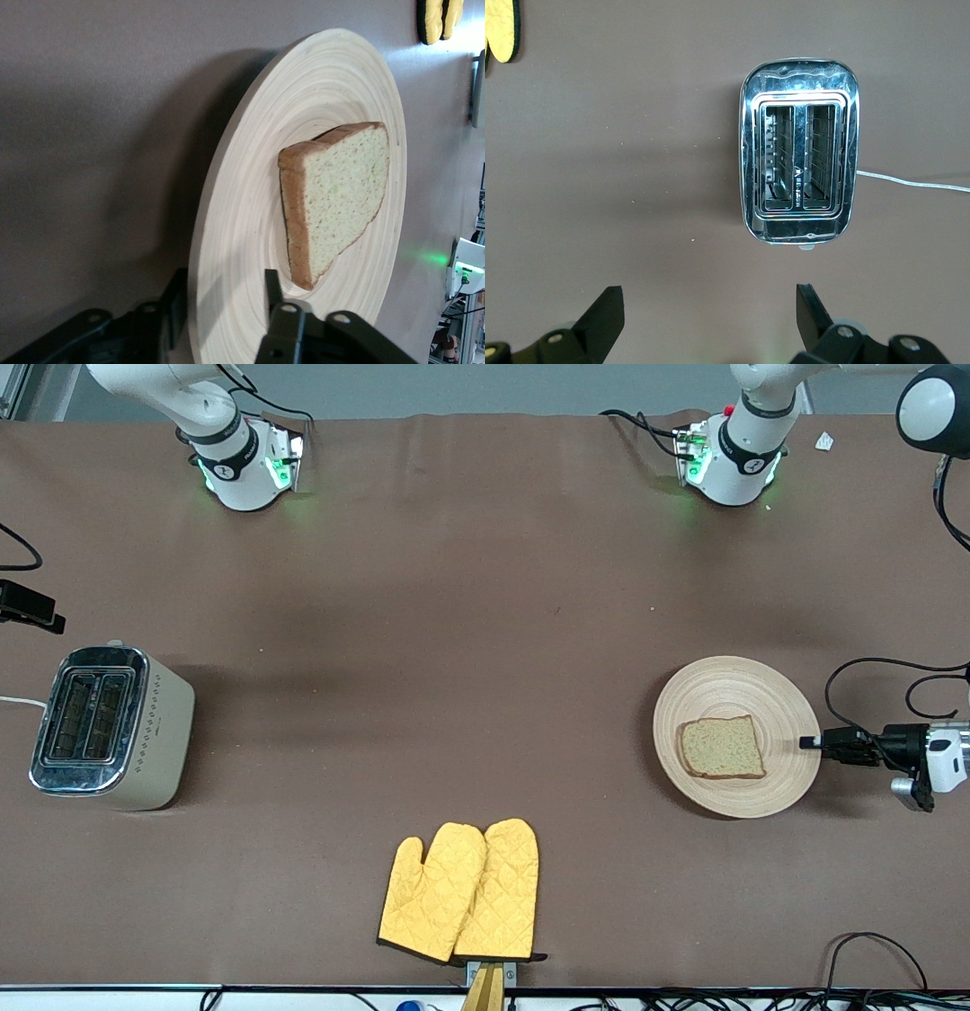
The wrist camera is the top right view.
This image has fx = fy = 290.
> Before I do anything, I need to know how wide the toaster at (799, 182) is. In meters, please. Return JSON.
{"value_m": 0.156}
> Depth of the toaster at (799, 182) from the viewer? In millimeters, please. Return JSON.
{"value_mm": 398}
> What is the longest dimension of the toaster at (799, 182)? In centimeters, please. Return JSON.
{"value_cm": 24.6}
